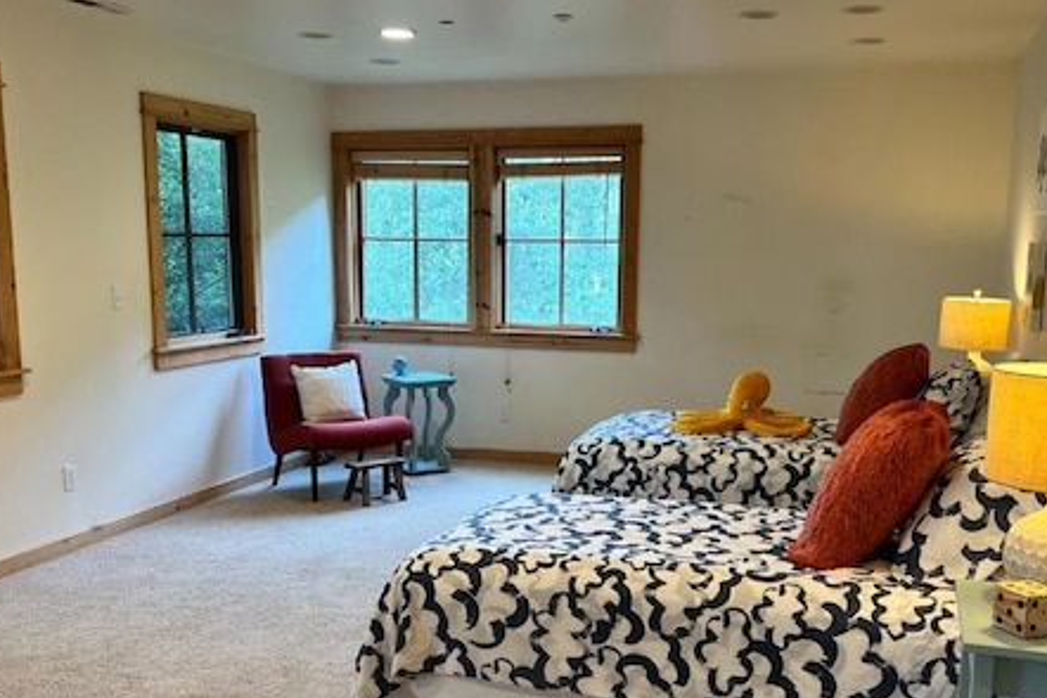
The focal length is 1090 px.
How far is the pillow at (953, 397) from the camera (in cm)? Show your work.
Opposite edges: (932, 373), (970, 427)
True span ~ 27.0 cm
Span in the image = sqrt((970 - 932)**2 + (427 - 373)**2) = 66 px
Depth = focal length * true span / span in the image = 1090 * 27.0 / 66 = 445.9 cm
